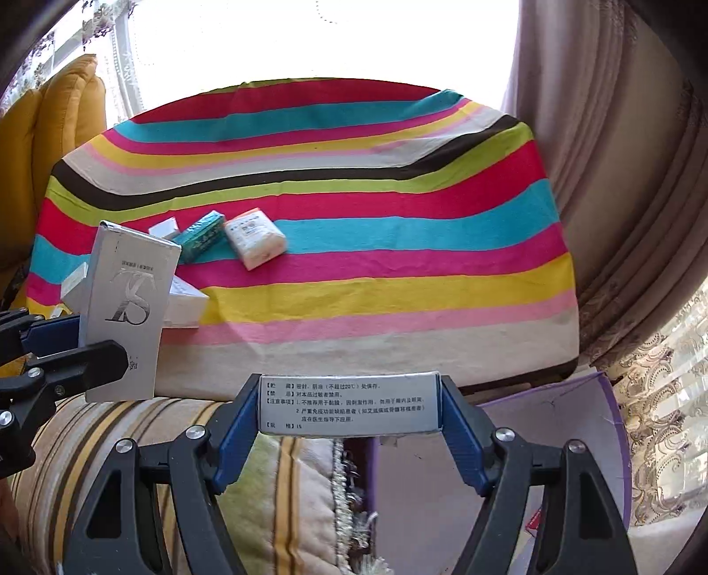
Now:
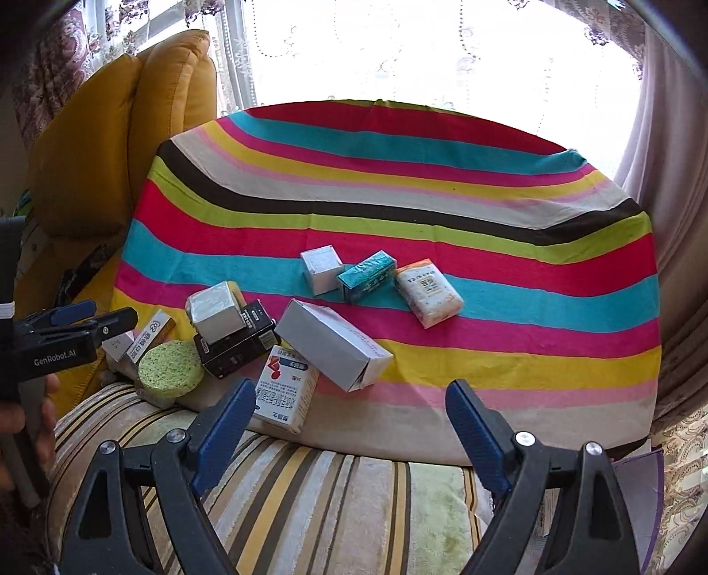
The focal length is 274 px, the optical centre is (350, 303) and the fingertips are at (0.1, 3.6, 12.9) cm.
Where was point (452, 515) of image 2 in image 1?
[253, 454]
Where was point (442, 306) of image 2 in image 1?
[259, 245]
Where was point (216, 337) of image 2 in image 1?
[79, 309]
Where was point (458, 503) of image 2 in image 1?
[266, 442]
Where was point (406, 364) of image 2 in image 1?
[229, 306]
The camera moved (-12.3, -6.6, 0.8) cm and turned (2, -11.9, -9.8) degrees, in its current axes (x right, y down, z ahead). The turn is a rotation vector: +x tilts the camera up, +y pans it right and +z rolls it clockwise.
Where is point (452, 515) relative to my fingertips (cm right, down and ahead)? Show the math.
In image 1: (253, 454)
Lens distortion: too large to triangulate
Depth by eye: about 14.6 cm
Right of the camera: about 7.6 cm
Down from the camera: about 15.7 cm
Offset = (right, down, depth) - fingertips = (7.6, 15.7, 14.6) - (0.1, 3.6, 12.9) = (7.5, 12.1, 1.7) cm
Between the fingers? no
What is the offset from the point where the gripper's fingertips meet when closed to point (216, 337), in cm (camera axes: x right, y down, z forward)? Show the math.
In image 1: (79, 309)
Lens distortion: too large to triangulate
Depth by eye: about 23.9 cm
Right of the camera: about -12.9 cm
Down from the camera: about 3.3 cm
Offset = (right, down, depth) - fingertips = (-12.9, 3.3, 23.9) - (0.1, 3.6, 12.9) = (-13.0, -0.3, 11.0) cm
Between the fingers? no
